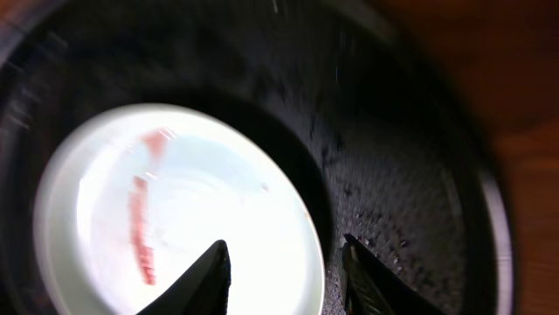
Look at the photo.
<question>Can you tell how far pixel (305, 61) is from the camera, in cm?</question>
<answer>15 cm.</answer>
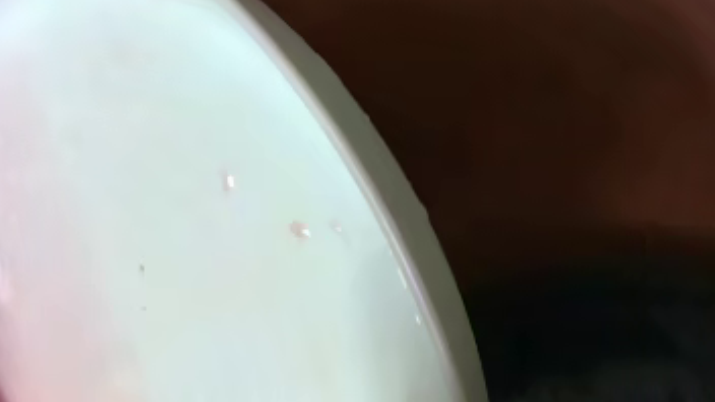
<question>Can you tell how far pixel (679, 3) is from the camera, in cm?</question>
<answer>28 cm.</answer>
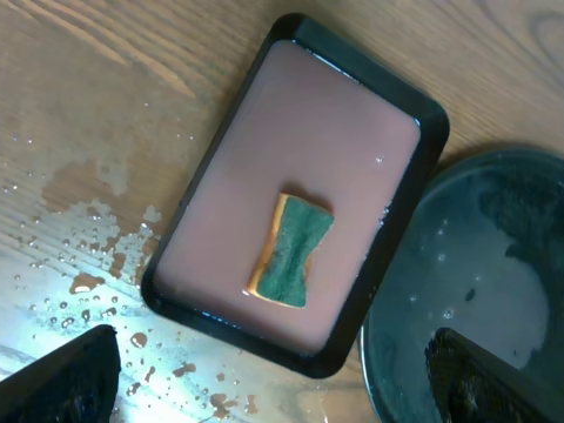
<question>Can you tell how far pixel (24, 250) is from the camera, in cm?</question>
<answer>30 cm.</answer>
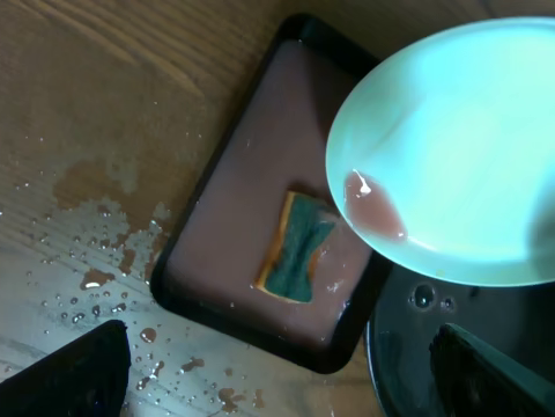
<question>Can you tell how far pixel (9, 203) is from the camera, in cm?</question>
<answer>30 cm.</answer>
